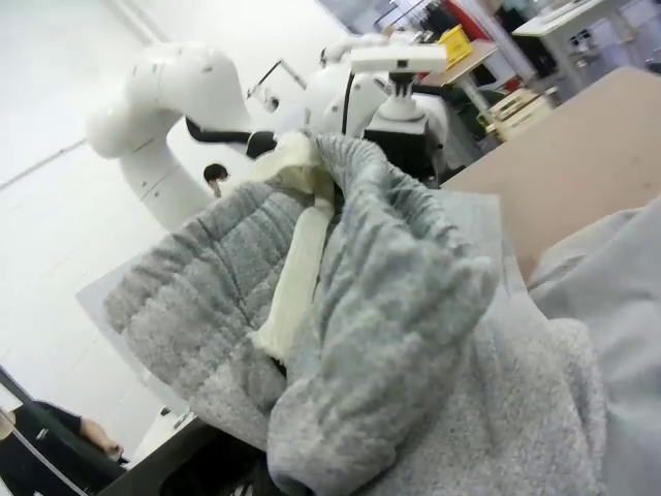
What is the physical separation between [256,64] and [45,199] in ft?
8.187

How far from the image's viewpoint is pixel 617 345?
0.714ft

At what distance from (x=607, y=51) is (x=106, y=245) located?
5.047 m

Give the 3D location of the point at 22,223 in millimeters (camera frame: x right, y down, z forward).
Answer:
(-2415, -260, 2203)

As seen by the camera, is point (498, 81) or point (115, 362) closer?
point (115, 362)

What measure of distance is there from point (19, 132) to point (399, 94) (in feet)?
11.787

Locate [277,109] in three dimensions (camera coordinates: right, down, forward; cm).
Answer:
(-37.8, -105.1, 249.9)

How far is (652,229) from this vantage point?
0.254m

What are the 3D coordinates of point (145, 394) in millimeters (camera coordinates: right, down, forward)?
(-1409, 1043, 2468)

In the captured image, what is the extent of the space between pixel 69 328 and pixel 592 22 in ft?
11.659

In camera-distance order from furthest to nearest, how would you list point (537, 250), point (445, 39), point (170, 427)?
point (445, 39) > point (170, 427) > point (537, 250)

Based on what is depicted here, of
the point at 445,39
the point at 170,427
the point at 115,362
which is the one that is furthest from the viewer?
the point at 115,362

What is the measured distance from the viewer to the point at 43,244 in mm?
2308

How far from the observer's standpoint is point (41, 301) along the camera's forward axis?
6.944ft

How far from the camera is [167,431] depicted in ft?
3.536

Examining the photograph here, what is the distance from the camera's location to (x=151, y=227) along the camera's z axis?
320.2cm

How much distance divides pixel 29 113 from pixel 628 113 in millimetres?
3948

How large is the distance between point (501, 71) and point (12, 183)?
490.8cm

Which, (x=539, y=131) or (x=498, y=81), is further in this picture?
(x=498, y=81)

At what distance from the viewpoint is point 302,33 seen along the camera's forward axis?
11.221 feet

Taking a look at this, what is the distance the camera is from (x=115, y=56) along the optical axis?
3.384 meters

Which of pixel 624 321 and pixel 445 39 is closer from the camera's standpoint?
pixel 624 321

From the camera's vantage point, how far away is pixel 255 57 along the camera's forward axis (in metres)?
3.536
